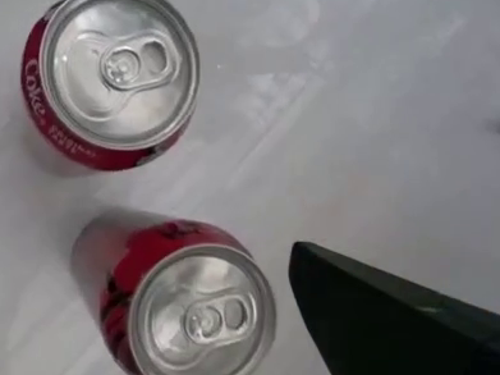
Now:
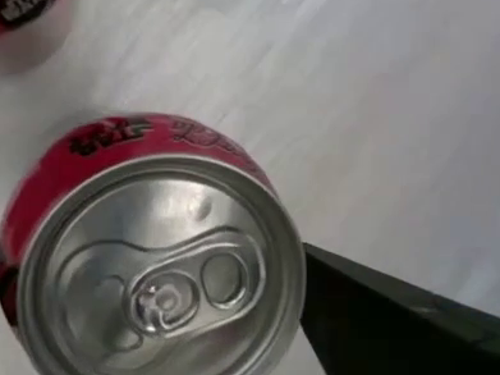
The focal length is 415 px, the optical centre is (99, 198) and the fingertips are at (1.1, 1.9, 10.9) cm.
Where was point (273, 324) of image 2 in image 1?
[258, 346]
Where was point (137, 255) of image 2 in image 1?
[192, 295]
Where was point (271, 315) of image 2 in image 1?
[258, 341]
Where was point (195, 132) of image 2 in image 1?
[221, 232]
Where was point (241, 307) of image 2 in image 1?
[243, 333]
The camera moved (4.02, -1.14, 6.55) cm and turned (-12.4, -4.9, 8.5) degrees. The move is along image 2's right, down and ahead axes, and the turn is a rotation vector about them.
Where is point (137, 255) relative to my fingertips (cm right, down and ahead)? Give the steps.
Same point in image 1: (192, 295)
Lens distortion: small
Corrected for the turn = (192, 295) rotated by (12.4, 4.9, -8.5) degrees = (234, 188)
Shift in x = 234 - 137 = 97 px
Pixels from centre = 234 - 99 = 135 px
Depth = (focal length × move right - pixels from centre × move ahead) / shift = (415 × 4.02 - 135 × 6.55) / 97 = (1668.3 - 884.25) / 97 = 784.05 / 97 = 8.1 cm
Right of the camera = (x - centre x) × depth / focal length = (137 - 99) × 8.1 / 415 = 0.7 cm
Down from the camera = (y - centre y) × depth / focal length = (255 - 198) × 8.1 / 415 = 1.1 cm
From the fingertips = (right, down, depth) - fingertips = (0.7, 1.1, 8.1) - (1.1, 1.9, 10.9) = (-0.4, -0.8, -2.8) cm
Between the fingers? maybe
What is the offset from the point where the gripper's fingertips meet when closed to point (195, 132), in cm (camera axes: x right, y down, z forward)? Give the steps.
Same point in image 1: (221, 232)
Lens distortion: small
Corrected for the turn = (221, 232) rotated by (12.4, 4.9, -8.5) degrees = (259, 120)
Shift in x = 259 - 195 = 64 px
Pixels from centre = 259 - 99 = 160 px
Depth = (focal length × move right - pixels from centre × move ahead) / shift = (415 × 4.02 - 160 × 6.55) / 64 = (1668.3 - 1048) / 64 = 620.3 / 64 = 9.7 cm
Right of the camera = (x - centre x) × depth / focal length = (195 - 99) × 9.7 / 415 = 2.2 cm
Down from the camera = (y - centre y) × depth / focal length = (132 - 198) × 9.7 / 415 = -1.5 cm
From the fingertips = (right, down, depth) - fingertips = (2.2, -1.5, 9.7) - (1.1, 1.9, 10.9) = (1.1, -3.4, -1.2) cm
Between the fingers? no
